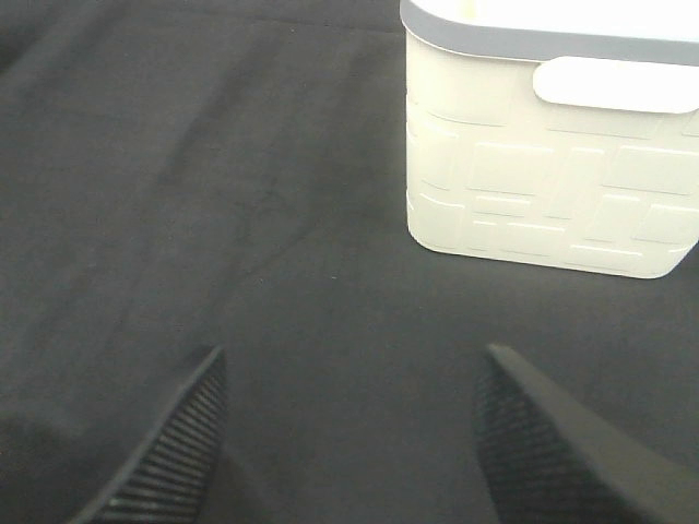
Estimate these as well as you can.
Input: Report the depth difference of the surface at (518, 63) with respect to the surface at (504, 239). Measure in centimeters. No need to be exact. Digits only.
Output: -13
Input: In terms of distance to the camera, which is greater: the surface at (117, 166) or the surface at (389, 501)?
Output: surface at (117, 166)
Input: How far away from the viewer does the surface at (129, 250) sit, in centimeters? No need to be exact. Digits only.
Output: 47
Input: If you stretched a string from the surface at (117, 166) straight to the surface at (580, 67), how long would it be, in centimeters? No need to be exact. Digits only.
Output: 42
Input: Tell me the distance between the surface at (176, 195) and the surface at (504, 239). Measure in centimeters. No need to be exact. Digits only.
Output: 29
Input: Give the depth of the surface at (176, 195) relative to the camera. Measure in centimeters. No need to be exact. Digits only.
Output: 50
